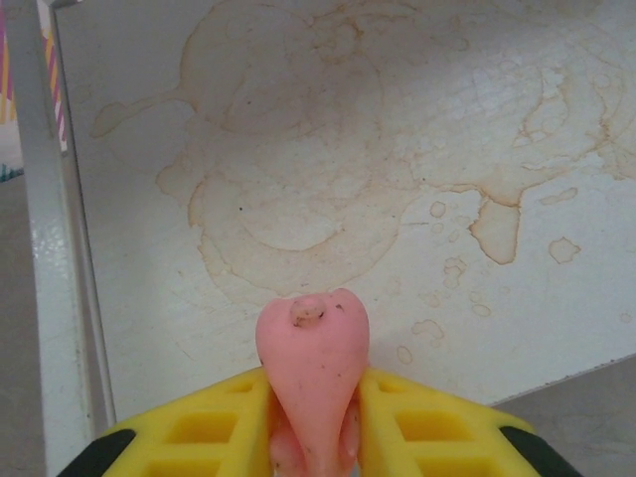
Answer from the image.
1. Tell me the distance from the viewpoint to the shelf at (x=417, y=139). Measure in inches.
5.1 inches.
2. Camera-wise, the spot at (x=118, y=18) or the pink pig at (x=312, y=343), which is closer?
The pink pig at (x=312, y=343).
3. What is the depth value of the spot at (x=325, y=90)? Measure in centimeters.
13.8 centimeters.
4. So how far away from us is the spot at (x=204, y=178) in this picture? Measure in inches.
5.3 inches.
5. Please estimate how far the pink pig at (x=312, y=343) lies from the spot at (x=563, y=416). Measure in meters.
0.427 meters.
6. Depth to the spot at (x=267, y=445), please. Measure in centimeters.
7.6 centimeters.
